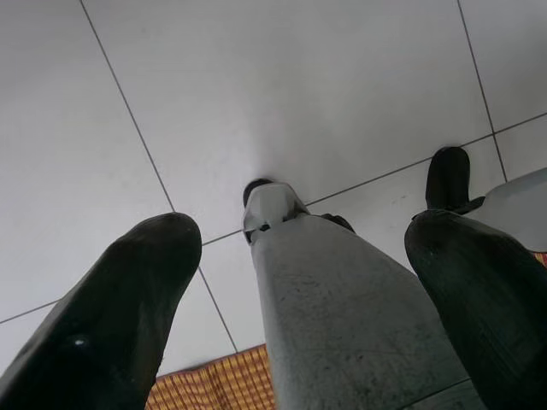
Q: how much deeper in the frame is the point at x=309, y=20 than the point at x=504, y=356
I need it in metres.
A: 0.502 m
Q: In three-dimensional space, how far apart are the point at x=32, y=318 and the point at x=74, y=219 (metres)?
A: 0.211 m
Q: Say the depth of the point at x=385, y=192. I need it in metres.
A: 0.624 m
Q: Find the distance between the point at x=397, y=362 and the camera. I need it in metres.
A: 0.099 m
